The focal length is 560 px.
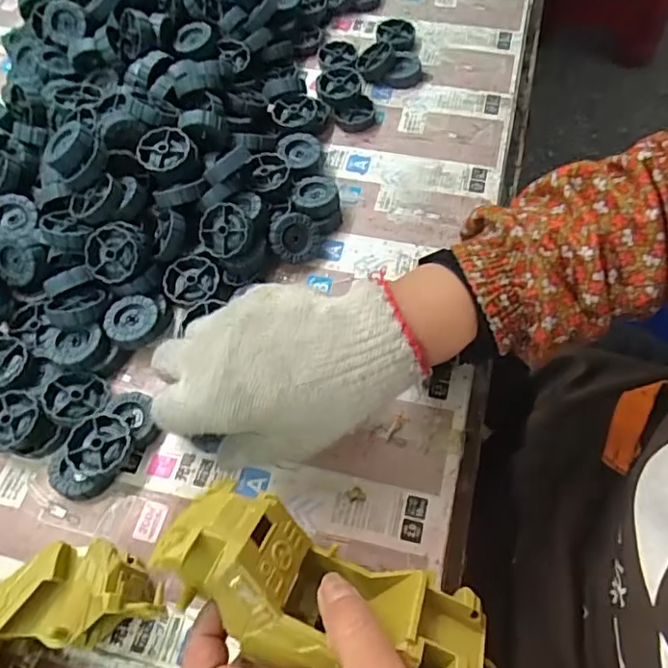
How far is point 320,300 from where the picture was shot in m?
0.325

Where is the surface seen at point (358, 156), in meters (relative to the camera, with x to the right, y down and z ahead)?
(0.022, -0.158, 0.491)

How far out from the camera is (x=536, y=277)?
0.289 meters

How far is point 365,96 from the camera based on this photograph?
1.659 feet

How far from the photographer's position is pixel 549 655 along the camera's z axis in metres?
0.360

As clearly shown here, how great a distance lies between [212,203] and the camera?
0.430 metres

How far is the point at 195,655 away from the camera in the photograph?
262 millimetres

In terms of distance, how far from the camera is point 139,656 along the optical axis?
33.0cm

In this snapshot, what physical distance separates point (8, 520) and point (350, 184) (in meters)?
0.350

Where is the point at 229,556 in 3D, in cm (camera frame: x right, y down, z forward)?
(-4.6, 9.9, 25.6)

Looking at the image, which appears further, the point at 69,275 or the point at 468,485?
the point at 69,275

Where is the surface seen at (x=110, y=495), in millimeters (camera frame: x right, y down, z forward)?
(-144, 104, 376)

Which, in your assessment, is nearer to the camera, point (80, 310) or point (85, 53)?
point (80, 310)

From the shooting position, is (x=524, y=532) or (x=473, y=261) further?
(x=524, y=532)

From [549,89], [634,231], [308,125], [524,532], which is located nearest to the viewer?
[634,231]

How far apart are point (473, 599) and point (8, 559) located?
283 millimetres

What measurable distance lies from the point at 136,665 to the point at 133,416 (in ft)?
0.481

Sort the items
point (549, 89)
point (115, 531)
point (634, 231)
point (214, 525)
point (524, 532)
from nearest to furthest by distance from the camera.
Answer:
point (214, 525)
point (634, 231)
point (115, 531)
point (524, 532)
point (549, 89)

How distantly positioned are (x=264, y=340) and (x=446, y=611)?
0.166 m

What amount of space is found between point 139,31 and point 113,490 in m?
0.378

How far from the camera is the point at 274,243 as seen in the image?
42.7 cm

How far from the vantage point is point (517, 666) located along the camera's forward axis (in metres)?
0.376

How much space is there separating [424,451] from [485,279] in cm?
13.0
